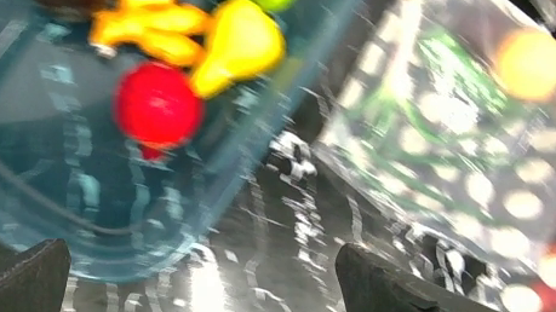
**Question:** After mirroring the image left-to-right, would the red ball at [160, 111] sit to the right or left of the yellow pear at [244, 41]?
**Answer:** right

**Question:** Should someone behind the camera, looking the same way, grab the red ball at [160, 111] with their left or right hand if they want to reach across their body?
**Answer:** right

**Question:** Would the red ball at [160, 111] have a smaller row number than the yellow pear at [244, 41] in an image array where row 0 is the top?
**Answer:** no

